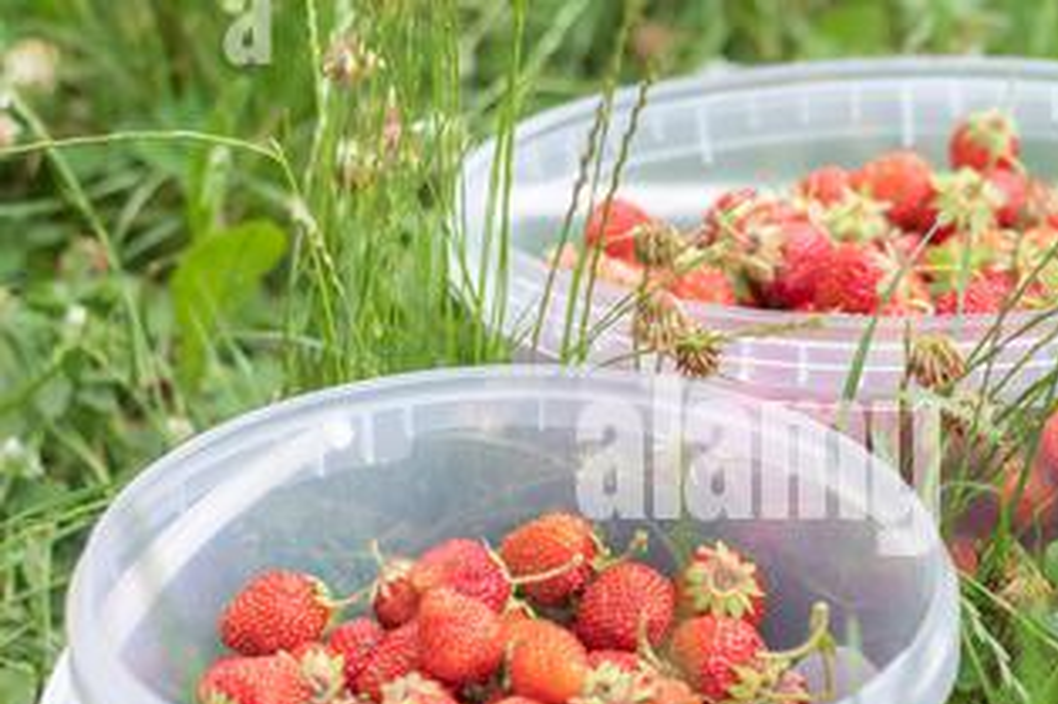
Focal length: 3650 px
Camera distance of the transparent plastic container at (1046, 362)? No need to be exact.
75 cm.
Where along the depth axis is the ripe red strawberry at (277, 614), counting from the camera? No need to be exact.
70 cm.
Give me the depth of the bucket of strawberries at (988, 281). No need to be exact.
79 cm.
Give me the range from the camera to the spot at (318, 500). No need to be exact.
72 cm.
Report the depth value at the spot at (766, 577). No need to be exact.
73 cm.
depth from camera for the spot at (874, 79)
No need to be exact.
91 cm.
